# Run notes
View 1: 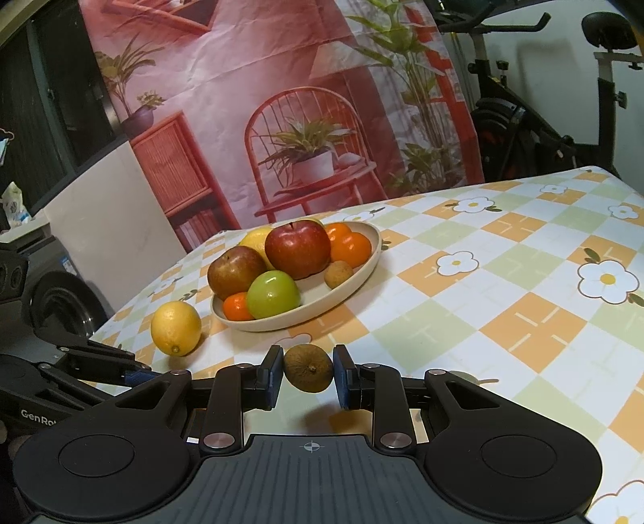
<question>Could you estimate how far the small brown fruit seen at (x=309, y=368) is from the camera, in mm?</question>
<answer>131 millimetres.</answer>
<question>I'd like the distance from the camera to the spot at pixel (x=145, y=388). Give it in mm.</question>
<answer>78 millimetres.</answer>
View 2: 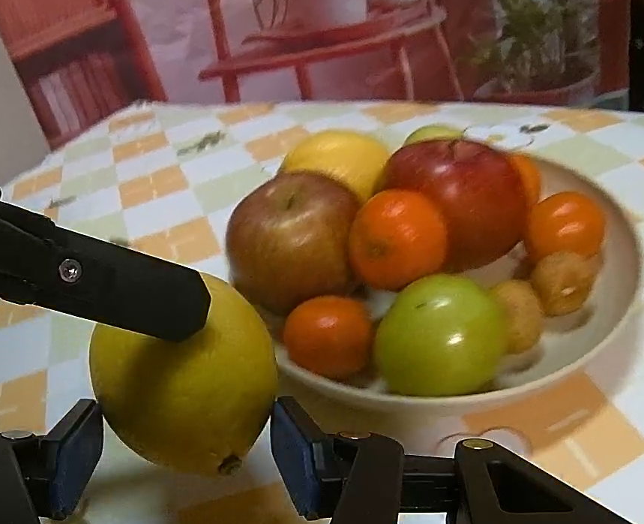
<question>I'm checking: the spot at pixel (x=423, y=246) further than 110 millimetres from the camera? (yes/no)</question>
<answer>Yes.</answer>
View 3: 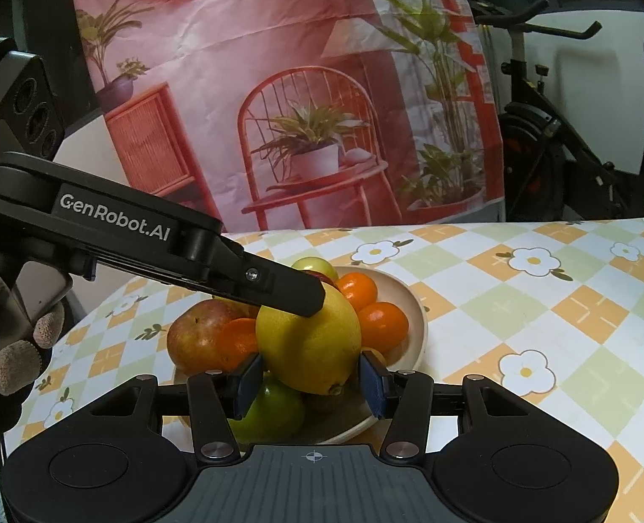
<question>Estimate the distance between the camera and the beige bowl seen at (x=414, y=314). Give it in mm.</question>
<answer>215 millimetres.</answer>
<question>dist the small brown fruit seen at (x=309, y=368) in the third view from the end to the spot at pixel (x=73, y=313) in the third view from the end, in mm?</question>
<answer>1421 millimetres.</answer>
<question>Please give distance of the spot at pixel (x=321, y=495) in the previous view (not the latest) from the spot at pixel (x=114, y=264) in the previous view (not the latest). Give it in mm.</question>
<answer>64 millimetres.</answer>
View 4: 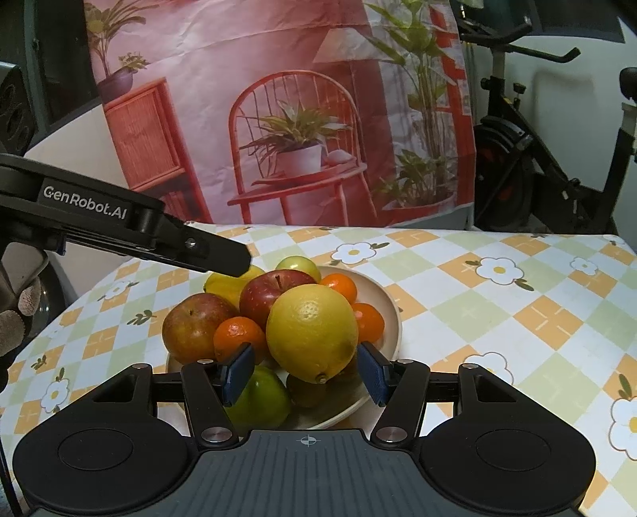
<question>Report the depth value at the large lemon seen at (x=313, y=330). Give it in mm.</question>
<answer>138 millimetres.</answer>
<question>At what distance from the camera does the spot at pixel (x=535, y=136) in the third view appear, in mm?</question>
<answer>886 millimetres.</answer>
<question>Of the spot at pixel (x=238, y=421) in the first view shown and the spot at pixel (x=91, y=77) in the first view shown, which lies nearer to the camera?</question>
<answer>The spot at pixel (x=238, y=421) in the first view shown.</answer>
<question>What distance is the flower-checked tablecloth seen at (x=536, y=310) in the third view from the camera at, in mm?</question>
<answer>204 millimetres.</answer>
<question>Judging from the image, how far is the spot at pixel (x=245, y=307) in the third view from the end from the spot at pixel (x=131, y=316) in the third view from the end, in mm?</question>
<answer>31 millimetres.</answer>
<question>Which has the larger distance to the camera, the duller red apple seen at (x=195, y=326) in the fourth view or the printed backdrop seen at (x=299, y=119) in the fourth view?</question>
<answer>The printed backdrop.</answer>
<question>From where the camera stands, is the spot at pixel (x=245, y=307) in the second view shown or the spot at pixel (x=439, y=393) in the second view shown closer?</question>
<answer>The spot at pixel (x=245, y=307) in the second view shown.</answer>
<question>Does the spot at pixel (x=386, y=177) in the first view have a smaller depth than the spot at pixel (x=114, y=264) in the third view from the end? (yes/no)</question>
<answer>No.</answer>
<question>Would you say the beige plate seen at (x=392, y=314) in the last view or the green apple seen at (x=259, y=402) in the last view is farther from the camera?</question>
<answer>The beige plate.</answer>
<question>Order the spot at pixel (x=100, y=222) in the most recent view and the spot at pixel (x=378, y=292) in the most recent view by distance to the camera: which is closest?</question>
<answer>The spot at pixel (x=100, y=222) in the most recent view.</answer>
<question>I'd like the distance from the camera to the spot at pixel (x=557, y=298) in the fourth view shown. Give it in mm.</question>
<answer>211 millimetres.</answer>
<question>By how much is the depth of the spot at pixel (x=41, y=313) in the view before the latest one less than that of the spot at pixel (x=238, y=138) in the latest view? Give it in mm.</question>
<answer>694 millimetres.</answer>
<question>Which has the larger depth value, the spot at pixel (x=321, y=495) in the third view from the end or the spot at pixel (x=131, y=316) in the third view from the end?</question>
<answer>The spot at pixel (x=131, y=316) in the third view from the end.</answer>
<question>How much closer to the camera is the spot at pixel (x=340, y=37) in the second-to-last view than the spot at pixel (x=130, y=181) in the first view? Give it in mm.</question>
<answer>355 millimetres.</answer>
